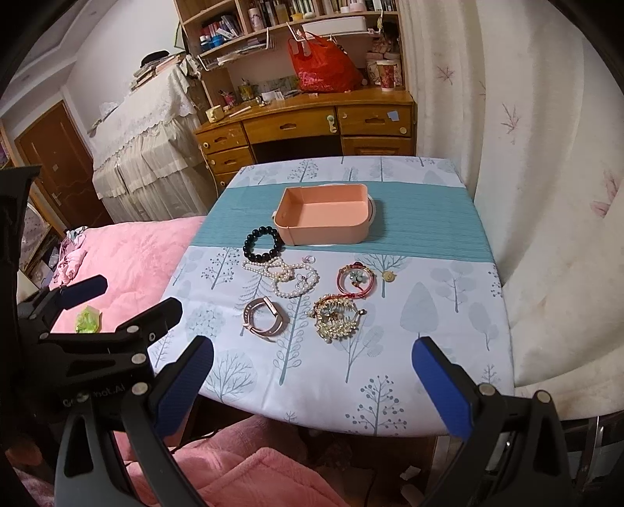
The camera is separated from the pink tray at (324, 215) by 50 cm.
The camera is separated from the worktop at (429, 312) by 33 cm.
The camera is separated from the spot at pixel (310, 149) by 116 cm.
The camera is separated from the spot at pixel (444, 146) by 59 cm.
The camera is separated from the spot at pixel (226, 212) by 59 cm.
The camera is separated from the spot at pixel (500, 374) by 24 cm.
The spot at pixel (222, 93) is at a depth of 119 cm.
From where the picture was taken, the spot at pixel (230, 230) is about 54 cm away.
